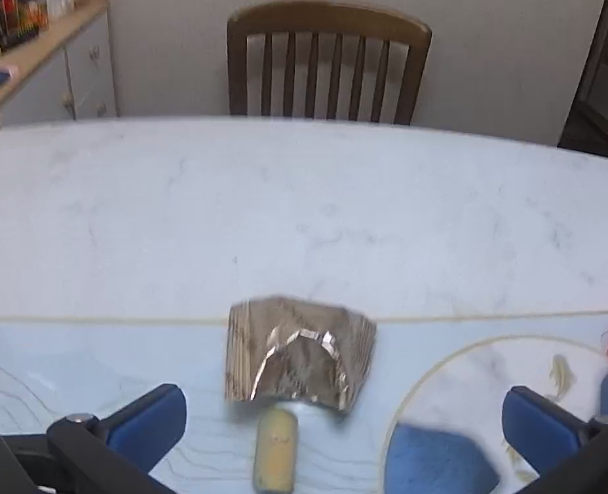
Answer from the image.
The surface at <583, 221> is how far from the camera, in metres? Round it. The surface at <583, 221> sits about 0.46 m away.
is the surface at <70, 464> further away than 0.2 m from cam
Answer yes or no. No.
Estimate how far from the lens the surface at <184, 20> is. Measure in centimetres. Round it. Roughly 106 cm from the viewpoint.
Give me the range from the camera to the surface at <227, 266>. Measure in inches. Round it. I'd estimate 15 in.
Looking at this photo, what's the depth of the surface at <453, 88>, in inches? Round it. I'd estimate 48 in.
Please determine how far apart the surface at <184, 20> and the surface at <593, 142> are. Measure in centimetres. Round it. Close to 236 cm.
